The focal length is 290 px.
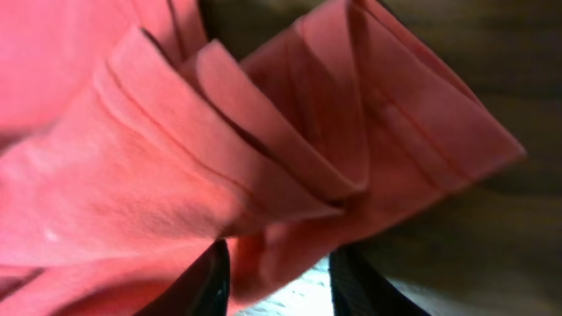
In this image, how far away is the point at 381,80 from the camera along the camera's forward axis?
7.7cm

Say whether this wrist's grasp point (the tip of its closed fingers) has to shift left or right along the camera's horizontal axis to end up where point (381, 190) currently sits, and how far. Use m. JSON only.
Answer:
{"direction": "right", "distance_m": 0.030}

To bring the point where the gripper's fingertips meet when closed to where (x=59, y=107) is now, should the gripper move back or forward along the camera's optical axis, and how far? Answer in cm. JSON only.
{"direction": "forward", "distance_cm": 2.6}

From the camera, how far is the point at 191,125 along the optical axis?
8.3 cm

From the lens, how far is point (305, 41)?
0.261ft

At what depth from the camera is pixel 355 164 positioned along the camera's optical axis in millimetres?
82

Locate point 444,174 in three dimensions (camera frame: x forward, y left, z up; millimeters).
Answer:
(77, -45, -5)

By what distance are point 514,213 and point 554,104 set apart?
3.0 centimetres

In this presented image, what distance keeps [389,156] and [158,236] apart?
0.254 feet

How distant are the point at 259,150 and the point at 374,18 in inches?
1.87

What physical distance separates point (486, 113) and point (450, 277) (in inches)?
1.97

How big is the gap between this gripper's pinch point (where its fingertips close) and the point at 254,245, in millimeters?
9

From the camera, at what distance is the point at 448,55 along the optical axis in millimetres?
78

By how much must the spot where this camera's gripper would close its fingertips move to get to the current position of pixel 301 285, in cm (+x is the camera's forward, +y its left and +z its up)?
(0.8, -0.9, -1.2)

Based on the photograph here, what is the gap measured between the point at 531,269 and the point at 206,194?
0.095 m

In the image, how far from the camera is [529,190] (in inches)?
3.01

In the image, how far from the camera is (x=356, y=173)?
0.270 feet

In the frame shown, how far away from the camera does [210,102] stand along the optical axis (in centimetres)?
8.2

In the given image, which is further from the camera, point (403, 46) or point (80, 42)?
point (80, 42)

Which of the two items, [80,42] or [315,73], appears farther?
[80,42]

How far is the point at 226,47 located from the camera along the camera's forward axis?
0.325 feet

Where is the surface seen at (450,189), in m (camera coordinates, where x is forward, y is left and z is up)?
(0.078, -0.047, -0.009)

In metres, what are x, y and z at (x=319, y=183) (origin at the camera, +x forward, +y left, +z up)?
(0.082, -0.012, -0.008)

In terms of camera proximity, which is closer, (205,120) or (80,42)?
(205,120)

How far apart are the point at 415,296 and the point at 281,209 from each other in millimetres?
52
